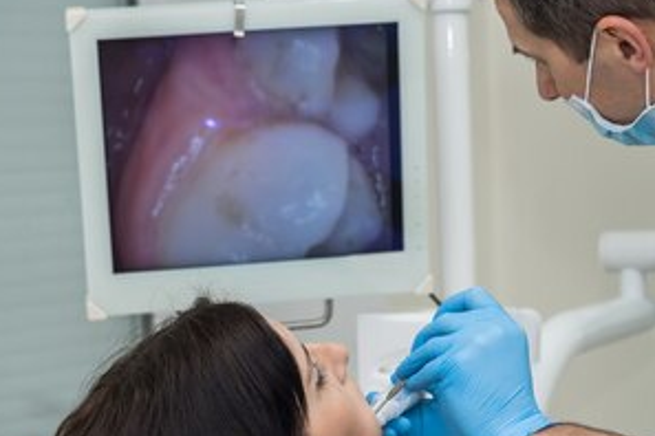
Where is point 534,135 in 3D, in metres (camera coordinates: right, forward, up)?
(0.40, 3.15, 0.16)

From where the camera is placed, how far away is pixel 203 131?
202 centimetres

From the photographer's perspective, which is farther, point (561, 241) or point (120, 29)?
point (561, 241)

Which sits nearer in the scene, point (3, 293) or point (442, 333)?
point (442, 333)

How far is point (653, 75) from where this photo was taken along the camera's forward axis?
5.13 feet

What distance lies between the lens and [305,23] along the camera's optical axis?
6.69ft

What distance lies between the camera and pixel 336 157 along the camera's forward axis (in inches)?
81.7

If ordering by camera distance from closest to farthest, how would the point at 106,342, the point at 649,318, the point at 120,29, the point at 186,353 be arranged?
the point at 186,353 → the point at 120,29 → the point at 649,318 → the point at 106,342

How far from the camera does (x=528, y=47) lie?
5.33ft

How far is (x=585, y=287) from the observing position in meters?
3.14

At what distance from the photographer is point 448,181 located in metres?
2.24

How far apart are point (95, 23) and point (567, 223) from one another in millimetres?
1393

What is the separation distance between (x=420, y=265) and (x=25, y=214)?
3.09 ft

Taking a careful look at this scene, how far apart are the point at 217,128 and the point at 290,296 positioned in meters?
0.23

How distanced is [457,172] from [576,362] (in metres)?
1.02

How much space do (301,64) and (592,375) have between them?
131 cm

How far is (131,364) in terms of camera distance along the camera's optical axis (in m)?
1.48

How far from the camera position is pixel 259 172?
6.73 feet

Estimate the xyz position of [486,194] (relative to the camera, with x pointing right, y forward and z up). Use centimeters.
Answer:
(31, 320, 4)

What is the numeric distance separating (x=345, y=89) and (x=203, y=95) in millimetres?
177

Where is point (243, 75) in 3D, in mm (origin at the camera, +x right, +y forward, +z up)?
(-103, 2037, 175)

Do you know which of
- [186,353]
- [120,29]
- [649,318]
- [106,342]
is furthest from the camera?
[106,342]

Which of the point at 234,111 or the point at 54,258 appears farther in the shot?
the point at 54,258
